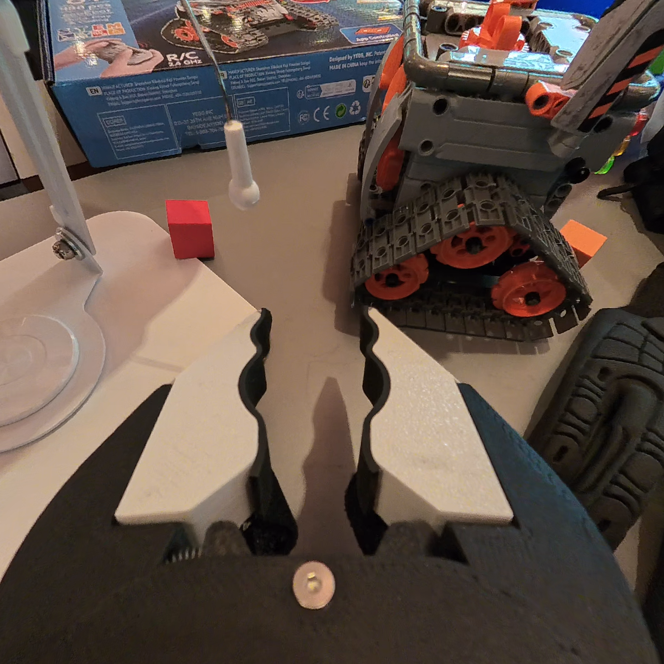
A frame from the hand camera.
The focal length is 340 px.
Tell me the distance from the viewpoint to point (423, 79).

0.138 m.

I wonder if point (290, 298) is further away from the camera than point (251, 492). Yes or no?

Yes.

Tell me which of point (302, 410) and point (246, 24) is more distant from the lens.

Point (246, 24).

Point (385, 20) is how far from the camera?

0.318 m.

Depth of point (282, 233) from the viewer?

0.246 m.

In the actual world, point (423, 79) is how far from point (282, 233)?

0.132 m.

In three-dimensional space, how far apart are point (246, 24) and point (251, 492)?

0.366 m.

